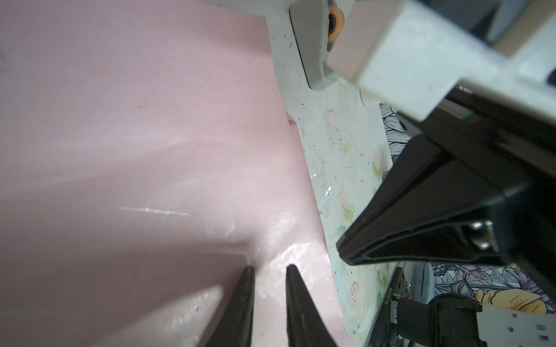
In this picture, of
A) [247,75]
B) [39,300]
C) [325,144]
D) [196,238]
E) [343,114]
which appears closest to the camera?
[39,300]

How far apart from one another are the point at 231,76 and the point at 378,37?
0.210ft

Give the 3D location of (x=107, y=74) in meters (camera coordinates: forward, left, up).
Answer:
(0.060, 0.050, 0.027)

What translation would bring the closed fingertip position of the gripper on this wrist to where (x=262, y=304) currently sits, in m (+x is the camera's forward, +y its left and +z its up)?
(0.004, 0.003, -0.014)

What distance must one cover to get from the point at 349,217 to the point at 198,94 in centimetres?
31.8

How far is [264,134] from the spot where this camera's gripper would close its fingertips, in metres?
0.068

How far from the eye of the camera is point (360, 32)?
2.09 inches

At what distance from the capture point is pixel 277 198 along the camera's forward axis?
11.0 cm

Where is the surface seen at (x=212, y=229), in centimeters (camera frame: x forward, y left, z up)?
(8.4, 2.5, -2.5)

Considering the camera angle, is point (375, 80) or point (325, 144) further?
point (325, 144)

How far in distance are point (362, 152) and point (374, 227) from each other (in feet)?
1.105

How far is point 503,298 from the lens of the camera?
1.696 feet

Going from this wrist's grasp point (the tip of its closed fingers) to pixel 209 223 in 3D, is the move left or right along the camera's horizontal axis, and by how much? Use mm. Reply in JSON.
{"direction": "left", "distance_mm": 25}

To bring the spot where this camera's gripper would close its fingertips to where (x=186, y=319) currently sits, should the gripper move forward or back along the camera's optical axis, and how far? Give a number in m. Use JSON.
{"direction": "back", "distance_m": 0.020}

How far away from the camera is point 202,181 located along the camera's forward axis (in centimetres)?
8.1

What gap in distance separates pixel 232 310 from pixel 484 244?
0.120 meters

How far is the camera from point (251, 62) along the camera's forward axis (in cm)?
10.2

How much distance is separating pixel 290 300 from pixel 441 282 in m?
0.784

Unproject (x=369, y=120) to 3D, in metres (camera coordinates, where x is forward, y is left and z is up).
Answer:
(0.466, -0.235, 0.105)

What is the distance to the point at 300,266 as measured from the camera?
0.381 feet

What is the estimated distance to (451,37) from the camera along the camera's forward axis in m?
0.047

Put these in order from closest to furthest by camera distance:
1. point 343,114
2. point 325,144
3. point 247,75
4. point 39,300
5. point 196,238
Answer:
point 39,300 → point 196,238 → point 247,75 → point 325,144 → point 343,114

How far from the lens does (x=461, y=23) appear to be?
0.046 m

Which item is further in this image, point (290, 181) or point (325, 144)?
point (325, 144)

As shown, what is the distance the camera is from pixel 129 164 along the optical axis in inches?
2.48

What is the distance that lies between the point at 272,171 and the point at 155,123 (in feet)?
0.196
